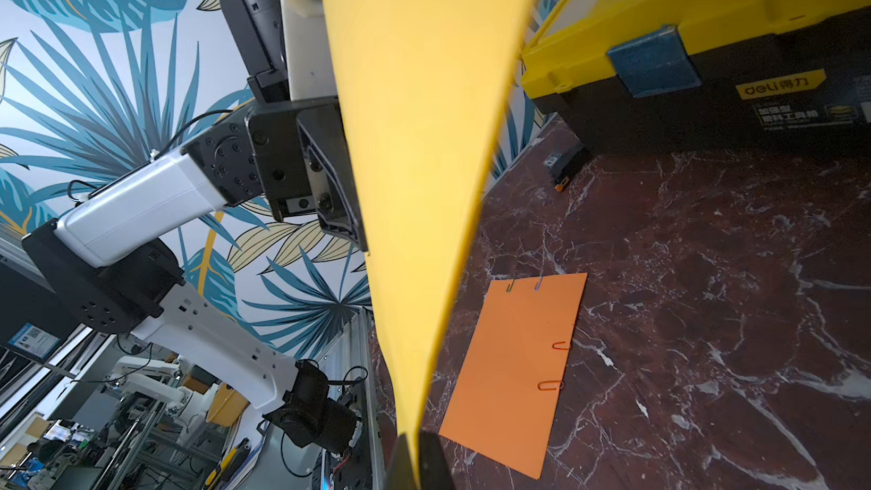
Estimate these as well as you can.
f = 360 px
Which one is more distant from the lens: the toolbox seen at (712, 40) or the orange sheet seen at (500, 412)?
the orange sheet
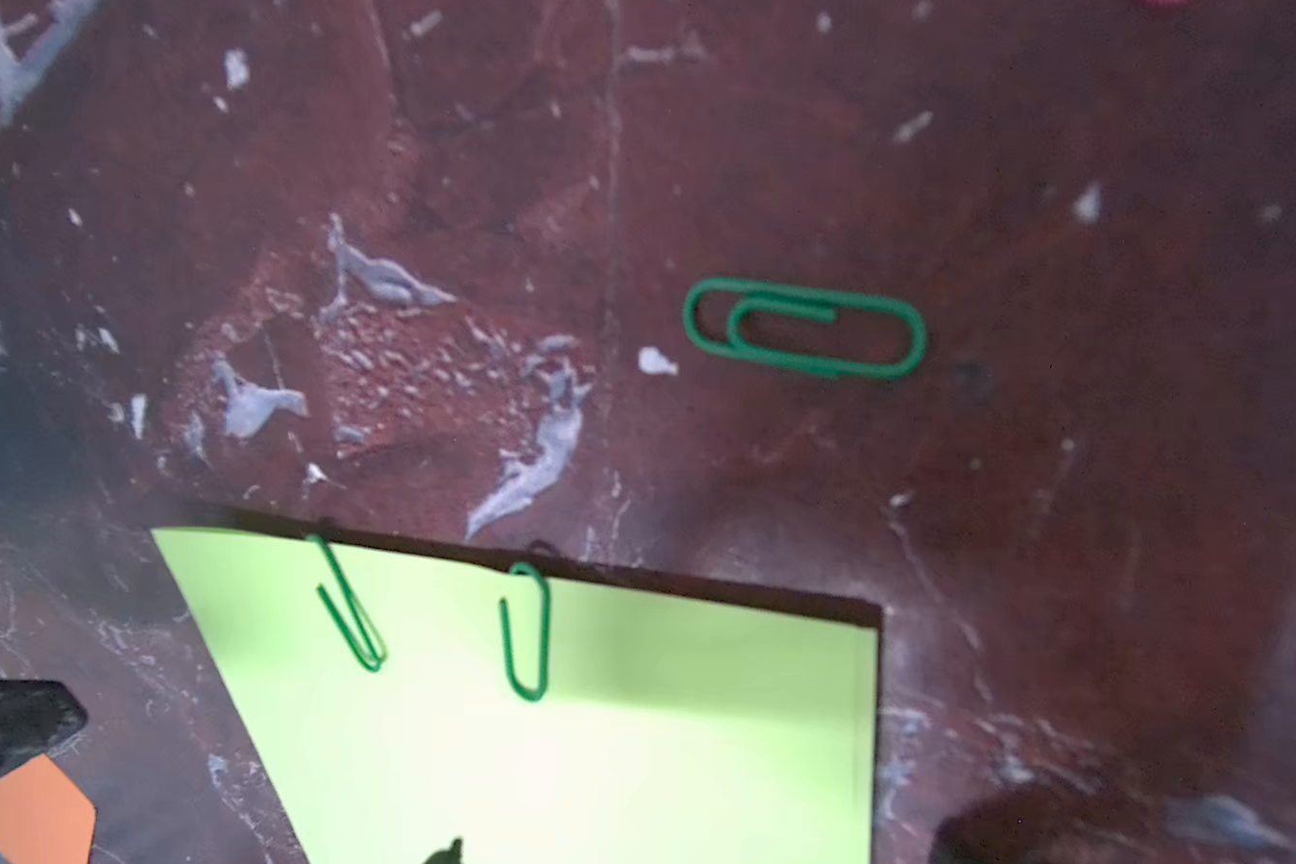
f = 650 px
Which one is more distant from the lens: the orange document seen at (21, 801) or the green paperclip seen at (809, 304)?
the orange document
